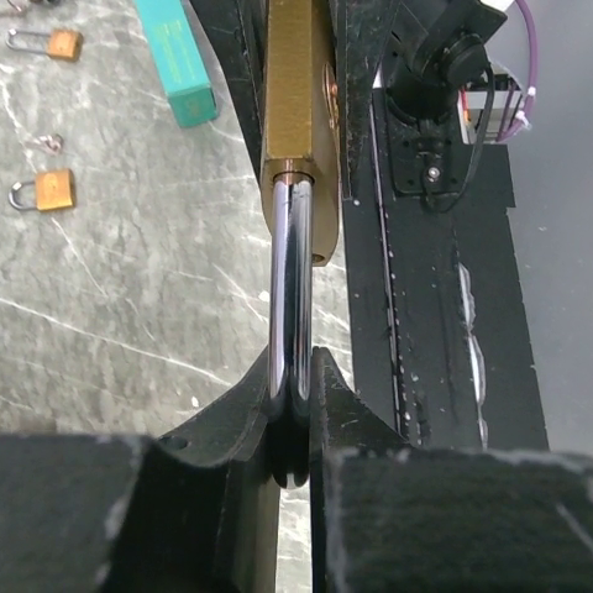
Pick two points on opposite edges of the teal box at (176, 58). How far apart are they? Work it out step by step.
Actual size ≈ 3.9 cm
Endpoints: (156, 66), (198, 51)
Apparent size = √((198 − 156)² + (66 − 51)²) = 45 px
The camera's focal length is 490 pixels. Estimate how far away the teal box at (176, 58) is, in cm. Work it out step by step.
Depth = focal length × actual size ÷ apparent size = 490 × 3.9 ÷ 45 = 42.5 cm
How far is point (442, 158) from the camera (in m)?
0.449
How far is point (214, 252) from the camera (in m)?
0.433
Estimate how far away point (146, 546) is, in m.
0.033
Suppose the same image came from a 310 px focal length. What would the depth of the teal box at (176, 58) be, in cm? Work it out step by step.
Depth = focal length × actual size ÷ apparent size = 310 × 3.9 ÷ 45 = 26.9 cm
